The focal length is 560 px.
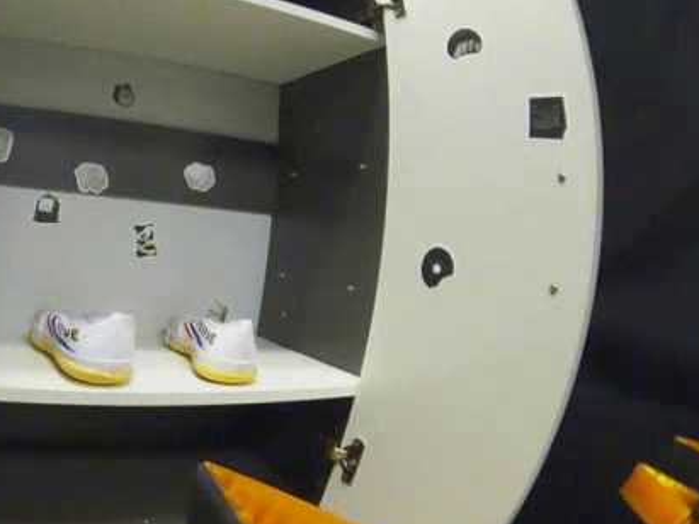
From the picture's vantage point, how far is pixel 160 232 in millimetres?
717

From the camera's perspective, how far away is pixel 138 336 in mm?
711

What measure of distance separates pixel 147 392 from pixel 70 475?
0.775ft

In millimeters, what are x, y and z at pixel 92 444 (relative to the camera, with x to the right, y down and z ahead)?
(-322, 291, 644)

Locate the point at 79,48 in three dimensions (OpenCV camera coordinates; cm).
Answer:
(-33.9, -33.5, 61.7)

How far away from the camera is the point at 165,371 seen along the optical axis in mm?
512

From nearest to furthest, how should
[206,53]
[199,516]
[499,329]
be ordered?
[199,516]
[499,329]
[206,53]

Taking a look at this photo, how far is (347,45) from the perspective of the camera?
0.645 m

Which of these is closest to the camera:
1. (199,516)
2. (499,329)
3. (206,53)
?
(199,516)

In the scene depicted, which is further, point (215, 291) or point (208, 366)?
point (215, 291)

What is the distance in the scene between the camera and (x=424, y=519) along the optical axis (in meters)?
0.494

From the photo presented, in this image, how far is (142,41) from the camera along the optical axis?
617 millimetres

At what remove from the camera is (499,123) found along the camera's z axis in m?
0.489

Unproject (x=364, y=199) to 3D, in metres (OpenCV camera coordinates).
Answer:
(0.020, -0.081, 0.657)

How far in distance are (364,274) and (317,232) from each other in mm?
126

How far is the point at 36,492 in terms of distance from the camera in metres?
0.473

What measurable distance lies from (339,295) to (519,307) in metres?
0.271

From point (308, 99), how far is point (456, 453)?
559 mm

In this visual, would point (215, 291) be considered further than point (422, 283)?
Yes

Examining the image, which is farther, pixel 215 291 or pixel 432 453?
pixel 215 291

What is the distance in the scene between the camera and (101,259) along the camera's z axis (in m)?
0.665

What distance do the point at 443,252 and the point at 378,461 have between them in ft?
0.814

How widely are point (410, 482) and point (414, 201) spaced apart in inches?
12.46
